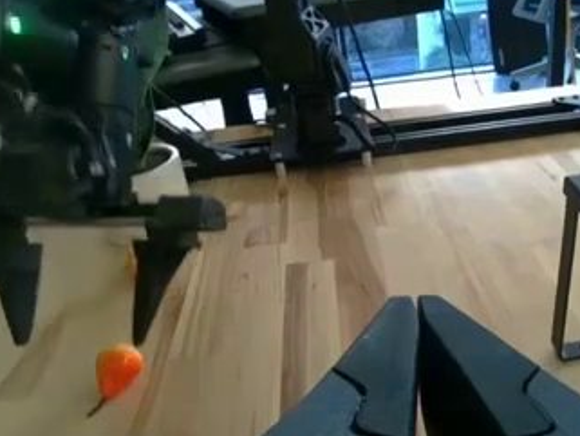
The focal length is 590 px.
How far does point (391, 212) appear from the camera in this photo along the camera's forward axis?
60.6 cm

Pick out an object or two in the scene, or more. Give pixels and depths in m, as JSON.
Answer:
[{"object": "pear", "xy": [118, 369], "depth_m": 0.430}]

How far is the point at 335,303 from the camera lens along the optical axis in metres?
0.486

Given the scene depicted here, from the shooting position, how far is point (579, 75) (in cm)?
322.3

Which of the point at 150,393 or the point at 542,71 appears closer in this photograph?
the point at 150,393

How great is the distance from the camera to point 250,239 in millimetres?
603

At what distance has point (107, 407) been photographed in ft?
1.395

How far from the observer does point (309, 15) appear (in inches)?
26.21

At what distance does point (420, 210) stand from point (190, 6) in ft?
2.988

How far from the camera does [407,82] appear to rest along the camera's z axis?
3.532 meters

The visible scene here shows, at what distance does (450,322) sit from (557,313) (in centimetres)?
32.1

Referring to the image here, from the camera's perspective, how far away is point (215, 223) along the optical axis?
395 mm

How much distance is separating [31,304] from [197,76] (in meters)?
0.670

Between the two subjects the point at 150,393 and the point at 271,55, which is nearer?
the point at 150,393

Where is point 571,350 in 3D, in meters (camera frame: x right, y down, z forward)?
(0.196, 0.092, 0.386)

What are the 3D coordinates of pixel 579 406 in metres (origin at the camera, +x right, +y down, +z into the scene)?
(0.032, 0.021, 0.061)

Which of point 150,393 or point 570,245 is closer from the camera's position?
point 570,245

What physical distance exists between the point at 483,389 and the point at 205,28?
1.183 metres
